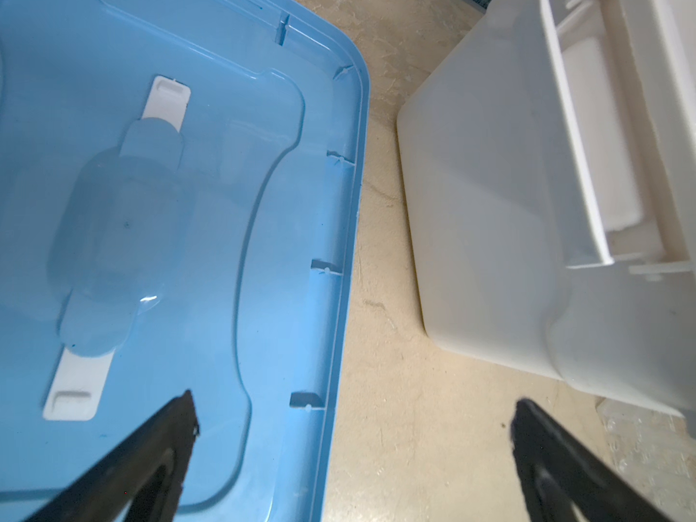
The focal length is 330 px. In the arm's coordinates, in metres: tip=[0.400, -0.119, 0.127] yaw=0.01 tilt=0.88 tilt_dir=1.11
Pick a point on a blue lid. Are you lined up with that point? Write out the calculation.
Blue lid: pixel (56, 51)
Where the gripper would land if lowered vertically: (259, 381)
Gap right in the image ≈ -0.115 m
Gap up in the image ≈ 0.152 m
Image right, in the arm's axes = (cos(yaw), sin(yaw)) = (cos(0.01), sin(0.01)) = (1.000, 0.010)
Image up, in the arm's axes = (-sin(yaw), cos(yaw)) = (-0.010, 1.000)
Move = gap right × image right + gap up × image up = -0.115 × (1.000, 0.010) + 0.152 × (-0.010, 1.000) = (-0.117, 0.151) m
Goal = tip + move = (0.400, -0.119) + (-0.117, 0.151) = (0.283, 0.032) m
Distance to move = √((-0.117)² + 0.151²) = 0.191 m
Lined up (within 0.02 m)? 0.191 ≥ 0.02, so no
